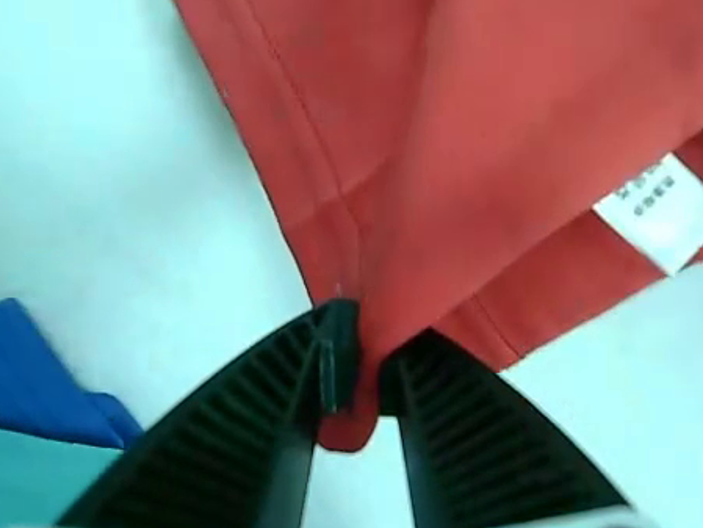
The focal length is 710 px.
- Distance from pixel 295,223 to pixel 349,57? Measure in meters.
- 0.051 meters
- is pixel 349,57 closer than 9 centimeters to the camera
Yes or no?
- No
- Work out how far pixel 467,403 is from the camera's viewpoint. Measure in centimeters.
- 10.5 centimeters
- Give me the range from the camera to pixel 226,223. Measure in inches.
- 9.1 inches
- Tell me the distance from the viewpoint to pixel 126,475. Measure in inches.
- 3.6 inches
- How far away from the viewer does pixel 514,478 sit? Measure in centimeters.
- 8.9 centimeters
